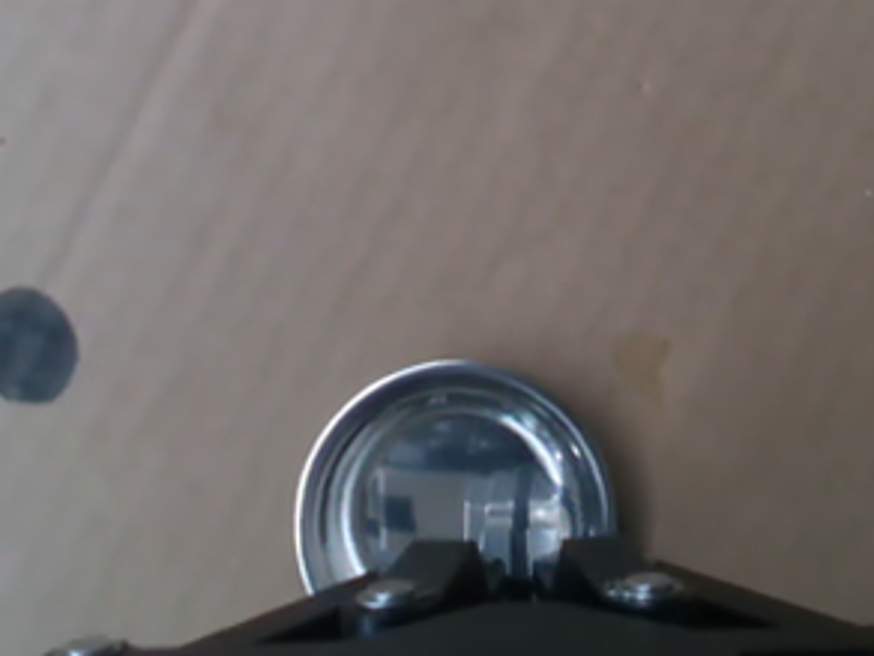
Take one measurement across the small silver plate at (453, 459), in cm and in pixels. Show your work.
Real size ≈ 5.7 cm
Opposite edges: (304, 481), (600, 460)
Apparent size = √((600 − 304)² + (481 − 460)²) = 297 px
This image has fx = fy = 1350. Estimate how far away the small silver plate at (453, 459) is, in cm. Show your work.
Depth = focal length × real size ÷ apparent size = 1350 × 5.7 ÷ 297 = 25.9 cm
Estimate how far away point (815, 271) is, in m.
0.271
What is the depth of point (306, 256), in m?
0.269
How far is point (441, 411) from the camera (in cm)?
25.7
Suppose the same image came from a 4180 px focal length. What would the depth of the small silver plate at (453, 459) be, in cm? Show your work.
Depth = focal length × real size ÷ apparent size = 4180 × 5.7 ÷ 297 = 80.2 cm
